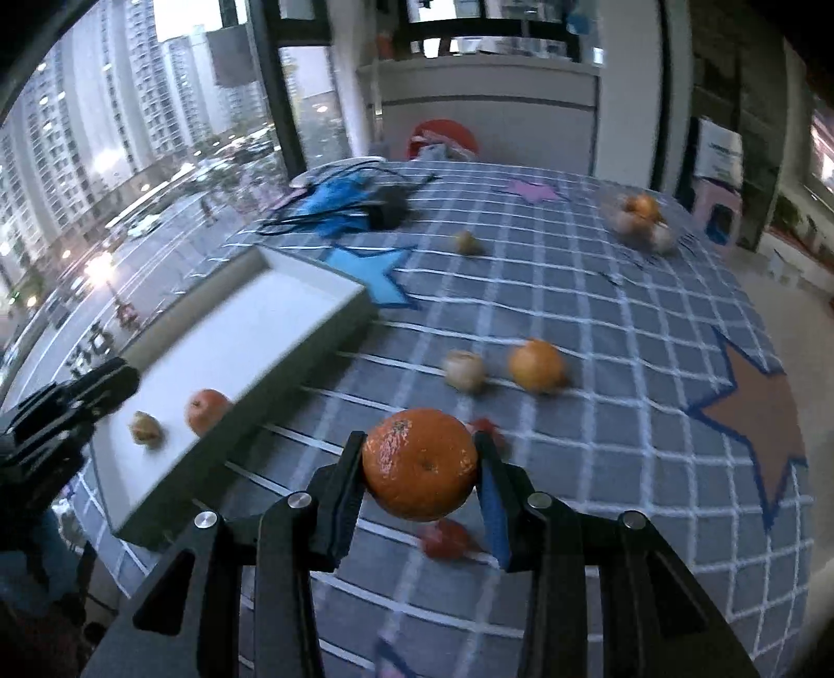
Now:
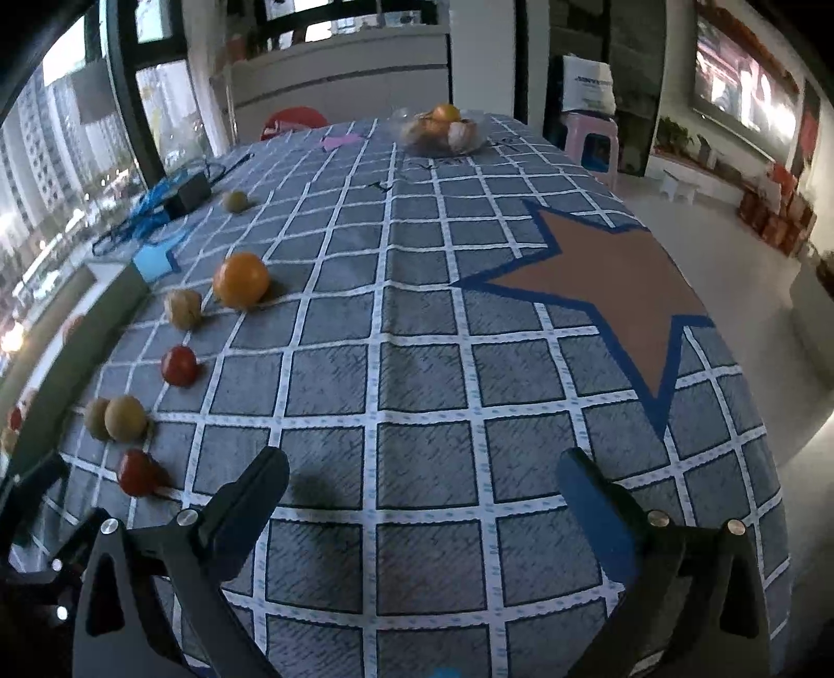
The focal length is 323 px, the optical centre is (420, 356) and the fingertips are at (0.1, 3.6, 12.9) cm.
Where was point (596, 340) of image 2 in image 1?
[750, 468]
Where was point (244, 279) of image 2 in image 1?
[551, 369]
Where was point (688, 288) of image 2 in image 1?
[798, 431]
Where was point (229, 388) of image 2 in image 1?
[538, 470]
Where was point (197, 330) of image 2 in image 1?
[481, 398]
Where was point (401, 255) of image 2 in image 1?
[648, 372]
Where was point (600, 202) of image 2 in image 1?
[760, 339]
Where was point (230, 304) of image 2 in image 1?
[521, 383]
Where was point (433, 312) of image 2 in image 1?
[674, 433]
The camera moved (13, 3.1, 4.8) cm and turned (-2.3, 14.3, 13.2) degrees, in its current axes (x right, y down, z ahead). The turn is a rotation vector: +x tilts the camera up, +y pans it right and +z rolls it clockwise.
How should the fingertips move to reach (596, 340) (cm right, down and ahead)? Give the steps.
Match in image 1: (750, 468)
Lens distortion: too large to triangulate
Depth by eye ≈ 14.3 cm
Right of the camera ≈ 8.7 cm
Down from the camera ≈ -0.8 cm
Offset = (right, down, depth) − fingertips = (8.7, -0.8, 14.3) − (0.1, 3.6, 12.9) = (8.6, -4.4, 1.4) cm
If I closed now, would that point be between the fingertips? no
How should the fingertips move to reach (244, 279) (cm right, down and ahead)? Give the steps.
Match in image 1: (551, 369)
Lens distortion: too large to triangulate
Depth by eye ≈ 15.8 cm
Right of the camera ≈ -9.9 cm
Down from the camera ≈ -4.3 cm
Offset = (right, down, depth) − fingertips = (-9.9, -4.3, 15.8) − (0.1, 3.6, 12.9) = (-10.0, -7.9, 2.9) cm
If I closed now, would that point be between the fingertips? no
